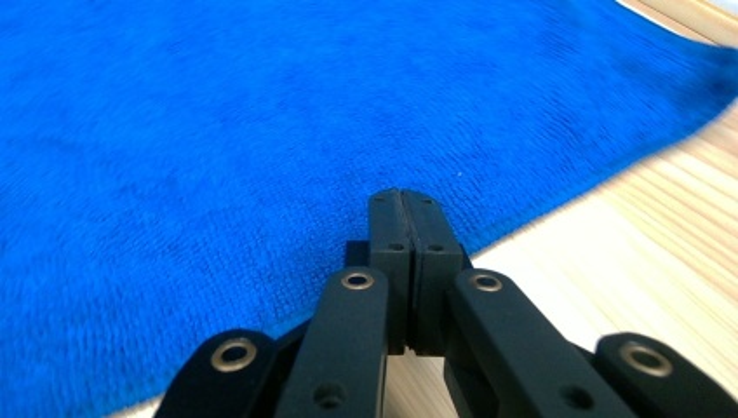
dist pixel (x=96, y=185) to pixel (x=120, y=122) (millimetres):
36
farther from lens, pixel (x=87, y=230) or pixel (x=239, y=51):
pixel (x=239, y=51)
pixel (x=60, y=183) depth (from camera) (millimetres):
141
